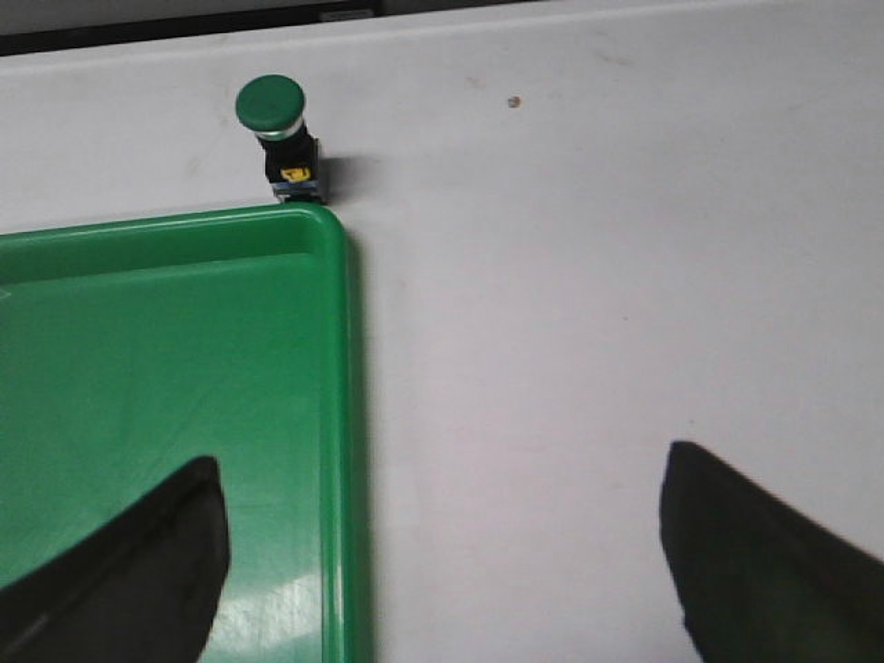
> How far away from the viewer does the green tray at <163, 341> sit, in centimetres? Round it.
The camera is 39 centimetres from the green tray at <163, 341>.
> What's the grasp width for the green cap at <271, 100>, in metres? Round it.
About 0.04 metres.
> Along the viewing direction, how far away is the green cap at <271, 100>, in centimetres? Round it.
Approximately 36 centimetres.
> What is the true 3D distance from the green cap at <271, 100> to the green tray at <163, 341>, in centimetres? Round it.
Approximately 15 centimetres.
